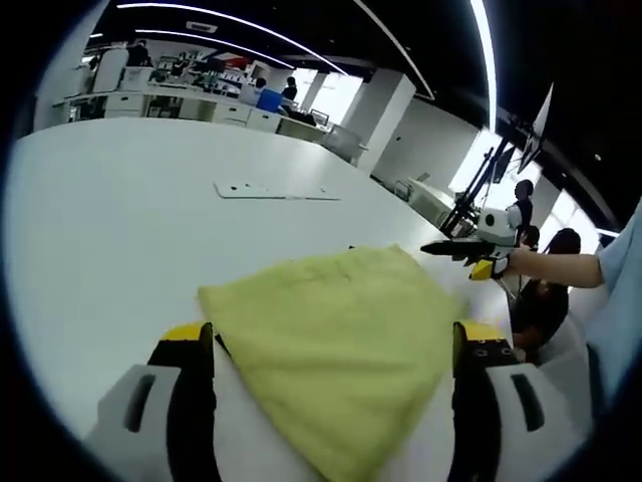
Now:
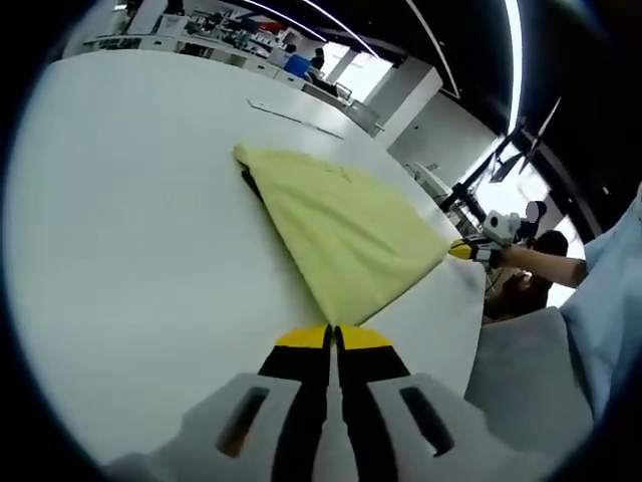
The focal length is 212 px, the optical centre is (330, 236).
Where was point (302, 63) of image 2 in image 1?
[274, 97]
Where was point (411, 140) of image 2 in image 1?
[396, 153]
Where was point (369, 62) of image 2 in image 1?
[340, 82]
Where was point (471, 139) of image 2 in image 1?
[455, 137]
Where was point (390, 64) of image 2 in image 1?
[361, 80]
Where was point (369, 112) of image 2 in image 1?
[350, 135]
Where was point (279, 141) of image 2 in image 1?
[265, 262]
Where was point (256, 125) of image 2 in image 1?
[230, 240]
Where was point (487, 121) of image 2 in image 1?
[466, 116]
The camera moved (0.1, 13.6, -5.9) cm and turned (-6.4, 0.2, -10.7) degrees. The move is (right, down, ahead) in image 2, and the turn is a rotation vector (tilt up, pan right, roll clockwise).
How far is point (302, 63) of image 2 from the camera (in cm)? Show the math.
Same point in image 1: (274, 97)
Lens distortion: too large to triangulate
Depth: about 185.7 cm
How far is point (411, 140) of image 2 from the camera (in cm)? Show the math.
Same point in image 1: (396, 153)
Lens distortion: too large to triangulate
Depth: about 456.0 cm
